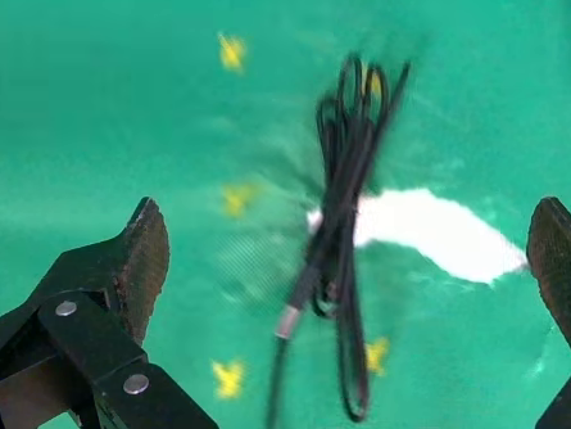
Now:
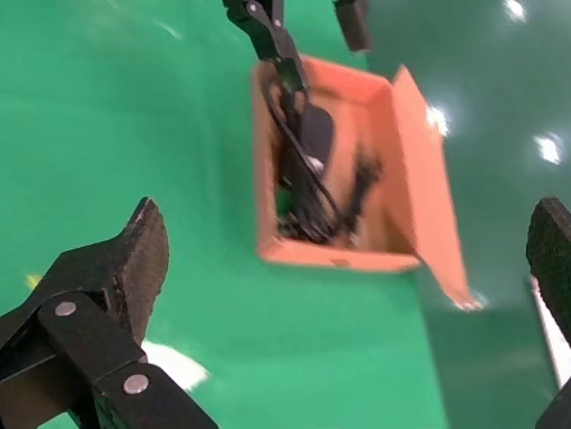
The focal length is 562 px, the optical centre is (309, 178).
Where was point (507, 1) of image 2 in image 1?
out of view
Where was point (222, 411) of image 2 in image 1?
[556, 359]
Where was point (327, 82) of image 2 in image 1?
out of view
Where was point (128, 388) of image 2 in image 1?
on the gripper
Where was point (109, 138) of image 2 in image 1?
out of view
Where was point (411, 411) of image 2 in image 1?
out of view
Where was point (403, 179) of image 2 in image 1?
out of view
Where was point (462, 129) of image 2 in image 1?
out of view
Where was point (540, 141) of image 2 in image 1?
out of view
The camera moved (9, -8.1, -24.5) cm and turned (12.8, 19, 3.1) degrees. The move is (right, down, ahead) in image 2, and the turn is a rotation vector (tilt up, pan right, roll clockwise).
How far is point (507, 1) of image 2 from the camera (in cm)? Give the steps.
Match in image 1: out of view, so can't triangulate
Depth ≈ 94.6 cm
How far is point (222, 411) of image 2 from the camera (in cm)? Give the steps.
Match in image 1: (556, 359)
Lens distortion: small
Corrected for the turn = (556, 359) rotated by (-12.8, -19, -3.1) degrees = (381, 478)
Parallax in x = 381 - 222 = 159 px
Pixels from centre = 381 - 309 = 72 px
Depth = (focal length × move right - pixels from centre × move ahead) / parallax = (562 × 9 - 72 × (-24.5)) / 159 = (5058 - (-1764)) / 159 = 6822 / 159 = 42.9 cm
